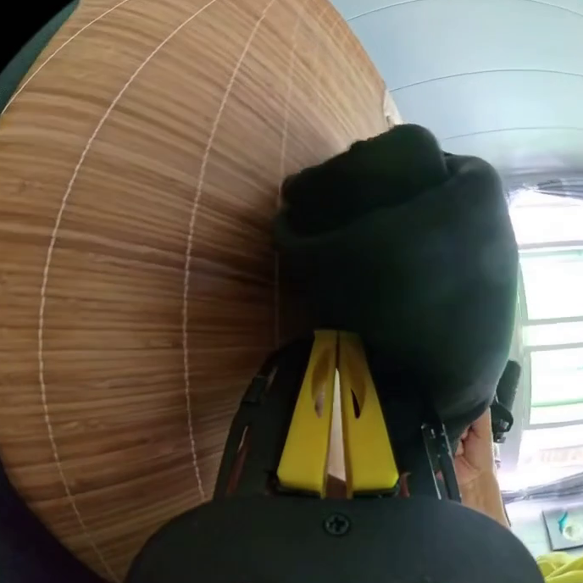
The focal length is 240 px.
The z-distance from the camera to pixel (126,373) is 11.5 cm.
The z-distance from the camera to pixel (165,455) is 12.0 cm.
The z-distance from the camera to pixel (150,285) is 13.7 cm.
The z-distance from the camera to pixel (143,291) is 13.3 cm.
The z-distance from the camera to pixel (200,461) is 13.6 cm.
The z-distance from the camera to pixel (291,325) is 23.8 cm.
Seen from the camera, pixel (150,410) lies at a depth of 12.1 cm.
